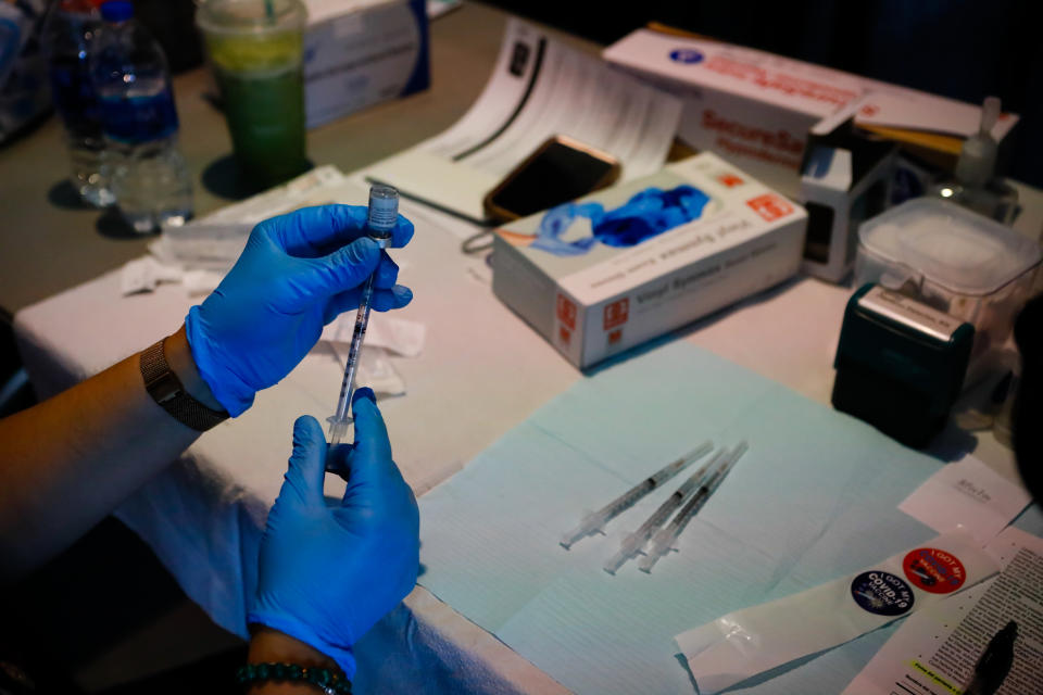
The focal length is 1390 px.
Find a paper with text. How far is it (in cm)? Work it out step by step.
Pixel: (533, 117)
Edges: (366, 174), (675, 98)
Size in the image = √((675 - 366)² + (174 - 98)²) = 318 px
Actual size ≈ 24.8 cm
Depth = focal length · actual size / size in the image = 1390 · 24.8 / 318 = 108.4 cm
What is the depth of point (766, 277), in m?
0.928
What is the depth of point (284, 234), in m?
0.782
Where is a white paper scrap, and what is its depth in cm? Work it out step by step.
Pixel: (967, 500)
Edges: (903, 501), (1030, 500)
Size in the image = √((1030 - 903)² + (501 - 500)²) = 127 px
Actual size ≈ 7.1 cm
Depth = focal length · actual size / size in the image = 1390 · 7.1 / 127 = 77.7 cm
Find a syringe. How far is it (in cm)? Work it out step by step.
Pixel: (362, 317)
Edges: (336, 443), (388, 187)
Size in the image = √((388 - 336)² + (443 - 187)²) = 261 px
Actual size ≈ 14.1 cm
Depth = focal length · actual size / size in the image = 1390 · 14.1 / 261 = 75.1 cm
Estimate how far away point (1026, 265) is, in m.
0.812
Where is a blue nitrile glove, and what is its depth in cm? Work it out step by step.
Pixel: (338, 540)
Edges: (316, 648), (368, 390)
Size in the image = √((368 - 316)² + (648 - 390)²) = 263 px
Actual size ≈ 13.4 cm
Depth = focal length · actual size / size in the image = 1390 · 13.4 / 263 = 70.8 cm
